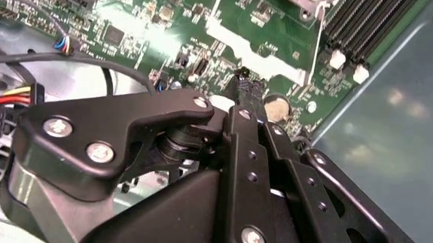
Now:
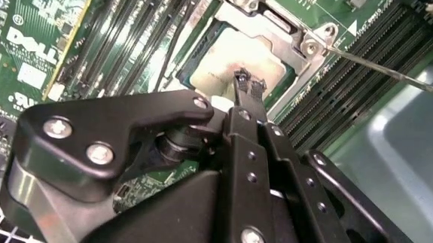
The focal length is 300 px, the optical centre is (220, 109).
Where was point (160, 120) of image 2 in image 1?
on the gripper
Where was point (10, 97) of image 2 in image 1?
out of view
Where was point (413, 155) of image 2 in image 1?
out of view
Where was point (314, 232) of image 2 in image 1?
on the gripper
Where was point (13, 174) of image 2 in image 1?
on the gripper
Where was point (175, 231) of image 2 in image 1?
on the gripper
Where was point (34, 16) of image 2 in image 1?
out of view
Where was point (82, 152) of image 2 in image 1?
on the gripper
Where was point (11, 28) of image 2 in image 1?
out of view
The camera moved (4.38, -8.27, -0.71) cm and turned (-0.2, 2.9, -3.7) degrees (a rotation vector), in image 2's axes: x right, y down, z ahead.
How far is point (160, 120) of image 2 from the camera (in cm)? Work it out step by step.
In image 1: it moves with the camera, so can't triangulate
Depth ≈ 9.4 cm
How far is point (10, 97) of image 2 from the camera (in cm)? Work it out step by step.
In image 1: out of view, so can't triangulate
Depth ≈ 17.4 cm
